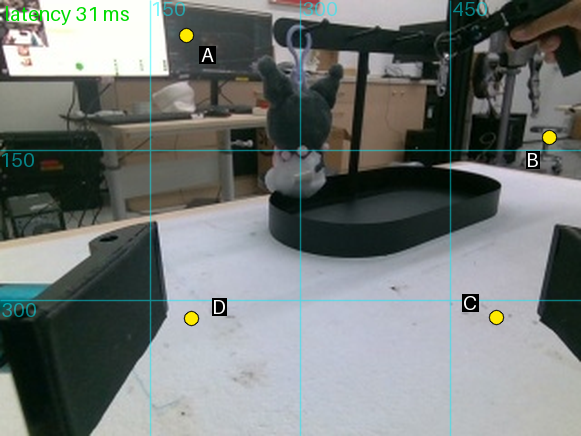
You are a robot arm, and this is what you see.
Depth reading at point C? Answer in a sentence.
It's 9.5 inches away.

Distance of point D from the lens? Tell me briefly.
Approximately 9.6 inches.

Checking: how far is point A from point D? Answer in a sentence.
That's roughly 71.0 inches.

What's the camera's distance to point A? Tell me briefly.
Roughly 69.7 inches from the viewpoint.

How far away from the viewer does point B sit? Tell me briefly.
133.7 inches from the camera.

